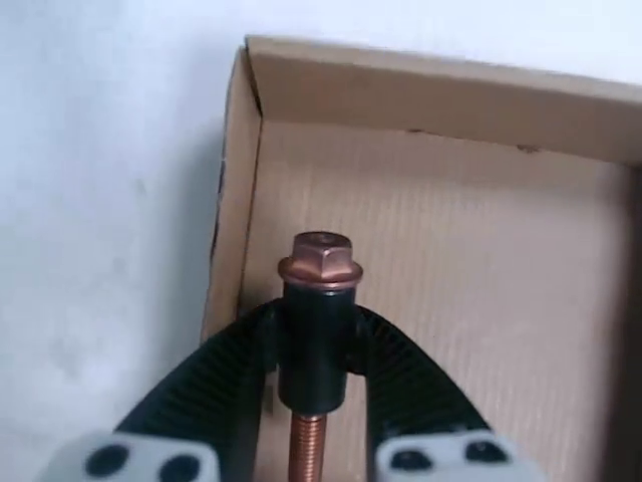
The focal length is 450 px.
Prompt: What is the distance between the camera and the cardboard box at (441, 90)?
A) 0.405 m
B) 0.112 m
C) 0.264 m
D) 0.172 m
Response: B

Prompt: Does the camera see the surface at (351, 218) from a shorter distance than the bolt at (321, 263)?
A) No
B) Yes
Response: A

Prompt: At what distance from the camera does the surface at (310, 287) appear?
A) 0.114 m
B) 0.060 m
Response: A

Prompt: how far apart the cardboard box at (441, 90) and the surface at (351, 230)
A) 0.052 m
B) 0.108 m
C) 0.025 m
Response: A

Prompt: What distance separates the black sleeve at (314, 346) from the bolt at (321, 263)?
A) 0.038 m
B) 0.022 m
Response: B

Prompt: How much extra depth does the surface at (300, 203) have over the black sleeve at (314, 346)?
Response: 0.027 m

